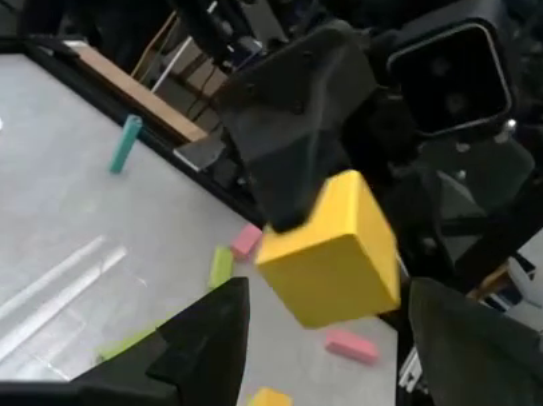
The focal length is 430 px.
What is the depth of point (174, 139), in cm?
70.6
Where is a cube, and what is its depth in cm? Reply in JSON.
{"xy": [333, 250], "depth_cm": 10.9}
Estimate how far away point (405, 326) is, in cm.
67.2
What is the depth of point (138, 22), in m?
2.149
